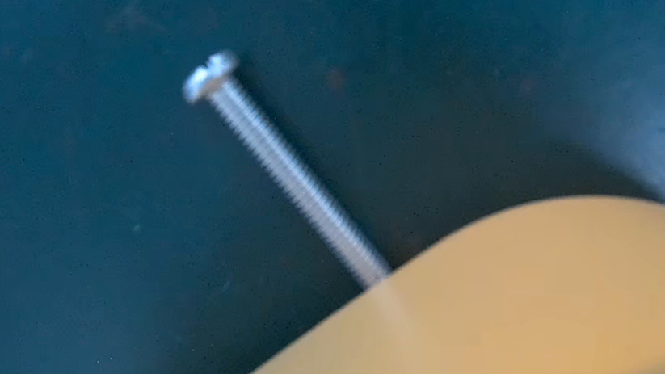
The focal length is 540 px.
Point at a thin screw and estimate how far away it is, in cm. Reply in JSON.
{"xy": [213, 85], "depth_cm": 8.3}
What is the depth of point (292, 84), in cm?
8.3
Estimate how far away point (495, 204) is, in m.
0.088
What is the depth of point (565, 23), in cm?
8.1
